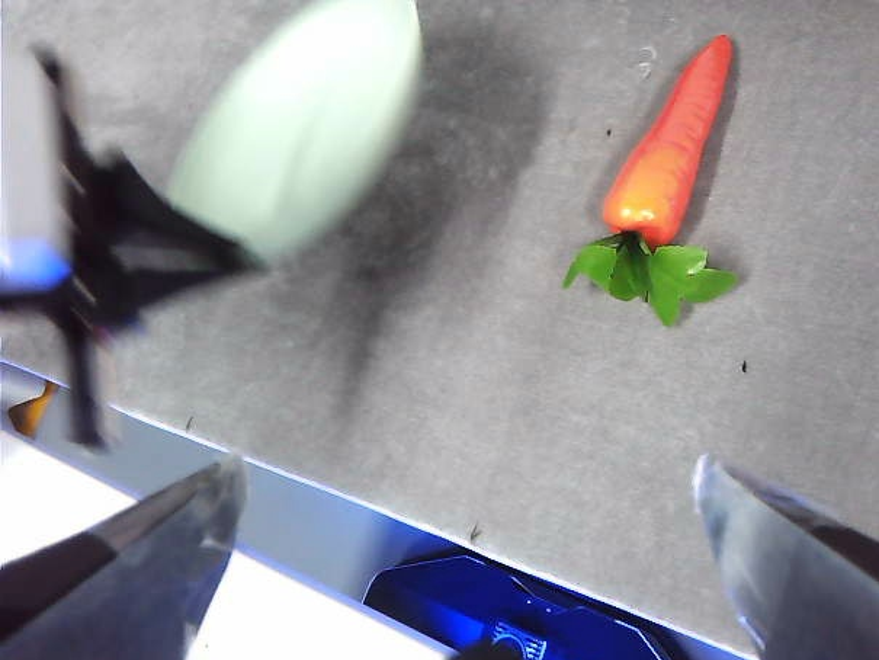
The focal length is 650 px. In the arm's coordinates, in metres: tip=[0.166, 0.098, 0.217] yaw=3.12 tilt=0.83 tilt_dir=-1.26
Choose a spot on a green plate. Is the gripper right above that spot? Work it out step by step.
Green plate: at (298, 124)
Spot straight below the gripper: (618, 565)
Offset right in the image ≈ -0.154 m
Offset up in the image ≈ 0.240 m
Image right, in the arm's axes = (cos(yaw), sin(yaw)) = (cos(3.12), sin(3.12)) = (-1.000, 0.022)
Image up, in the arm's axes = (-sin(yaw), cos(yaw)) = (-0.022, -1.000)
Move = offset right · image right + offset up · image up = -0.154 · (-1.000, 0.022) + 0.240 · (-0.022, -1.000) = (0.149, -0.243) m
Goal = tip + move = (0.166, 0.098) + (0.149, -0.243) = (0.315, -0.145) m
Distance to move = √(0.149² + (-0.243)²) = 0.285 m
Lined up (within 0.02 m)? 0.285 ≥ 0.02, so no
